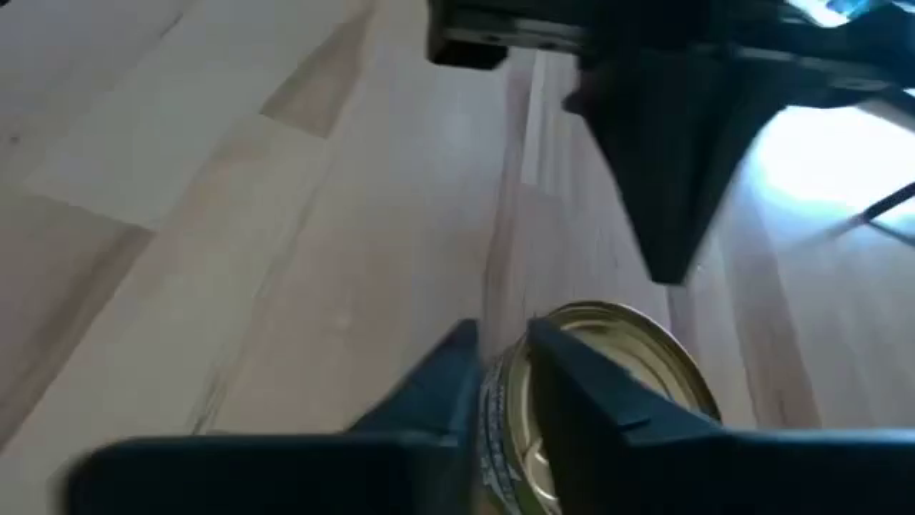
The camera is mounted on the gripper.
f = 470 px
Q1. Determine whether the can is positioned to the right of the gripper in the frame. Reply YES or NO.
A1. YES

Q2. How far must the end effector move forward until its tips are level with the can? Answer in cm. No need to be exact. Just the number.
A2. 6

